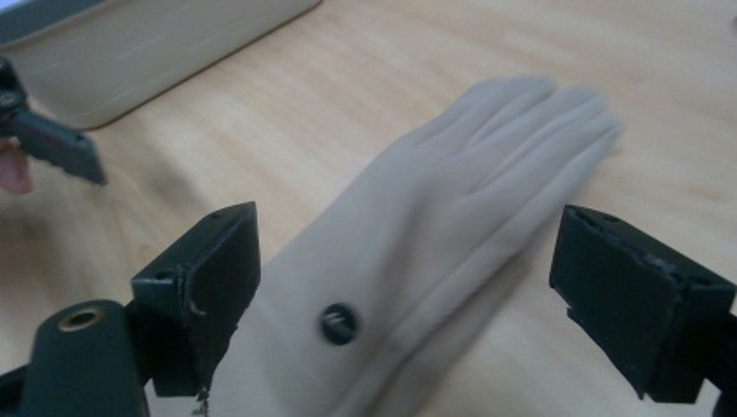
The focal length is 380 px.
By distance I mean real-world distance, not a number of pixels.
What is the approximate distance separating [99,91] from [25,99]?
106mm

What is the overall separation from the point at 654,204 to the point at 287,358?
0.191 meters

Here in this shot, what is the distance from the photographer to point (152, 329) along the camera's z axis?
6.4 cm

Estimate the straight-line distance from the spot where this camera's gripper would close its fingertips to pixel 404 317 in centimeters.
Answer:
6.3

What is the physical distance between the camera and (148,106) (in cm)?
29.0

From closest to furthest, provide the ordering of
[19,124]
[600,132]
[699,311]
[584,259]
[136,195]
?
[699,311] → [584,259] → [19,124] → [600,132] → [136,195]

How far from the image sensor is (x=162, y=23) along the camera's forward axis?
0.264m

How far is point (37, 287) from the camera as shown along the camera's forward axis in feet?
0.682

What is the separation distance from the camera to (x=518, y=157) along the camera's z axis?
19.0cm

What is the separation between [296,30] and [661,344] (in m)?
0.334

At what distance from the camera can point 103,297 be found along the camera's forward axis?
7.83 inches

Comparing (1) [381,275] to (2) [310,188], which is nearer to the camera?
(1) [381,275]

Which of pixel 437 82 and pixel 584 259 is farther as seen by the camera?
pixel 437 82

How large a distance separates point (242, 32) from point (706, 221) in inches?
13.01

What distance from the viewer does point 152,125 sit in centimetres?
27.6

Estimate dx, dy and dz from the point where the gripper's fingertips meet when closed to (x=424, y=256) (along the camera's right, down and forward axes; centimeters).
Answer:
(1.7, 1.5, 5.6)

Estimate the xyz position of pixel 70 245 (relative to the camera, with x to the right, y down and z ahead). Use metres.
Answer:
(-0.176, 0.022, 0.222)

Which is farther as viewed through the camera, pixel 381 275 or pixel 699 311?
pixel 381 275

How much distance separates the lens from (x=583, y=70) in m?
0.249

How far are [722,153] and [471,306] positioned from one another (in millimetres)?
160

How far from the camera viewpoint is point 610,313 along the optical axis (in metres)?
0.077

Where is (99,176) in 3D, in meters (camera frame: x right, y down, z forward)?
(-0.126, -0.015, 0.176)

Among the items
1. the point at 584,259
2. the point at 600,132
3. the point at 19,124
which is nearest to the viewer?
the point at 584,259

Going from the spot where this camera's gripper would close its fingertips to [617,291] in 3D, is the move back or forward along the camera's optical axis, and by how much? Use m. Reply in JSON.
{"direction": "back", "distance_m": 0.038}

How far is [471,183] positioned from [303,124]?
0.128 metres

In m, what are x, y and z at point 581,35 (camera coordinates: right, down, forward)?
(0.154, -0.125, 0.271)

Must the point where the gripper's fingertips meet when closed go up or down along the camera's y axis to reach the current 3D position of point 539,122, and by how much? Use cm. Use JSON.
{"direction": "up", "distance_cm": 5.3}
